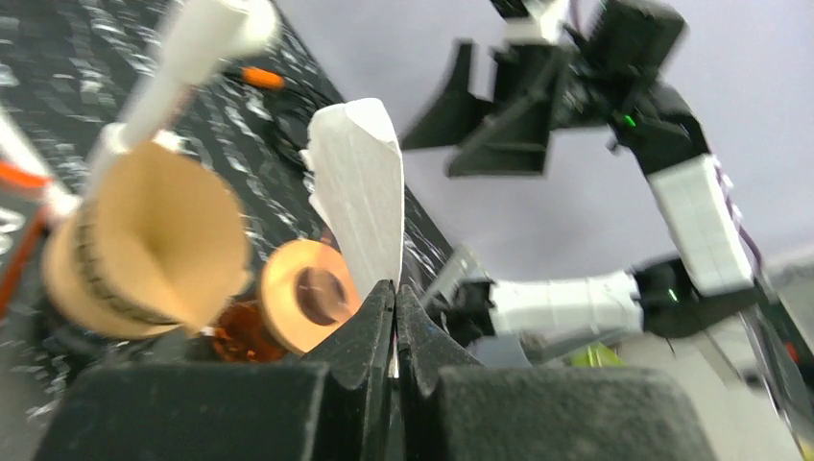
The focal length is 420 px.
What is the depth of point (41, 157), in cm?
41.2
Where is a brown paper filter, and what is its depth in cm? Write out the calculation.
Location: (145, 264)
Edge pixels: (88, 329), (220, 179)
Span in the image = sqrt((220 - 88)^2 + (329 - 179)^2) = 200 px
True span ≈ 14.7 cm
Depth = focal length * true span / span in the image = 420 * 14.7 / 200 = 30.9 cm
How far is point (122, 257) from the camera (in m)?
0.263
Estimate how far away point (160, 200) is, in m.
0.304
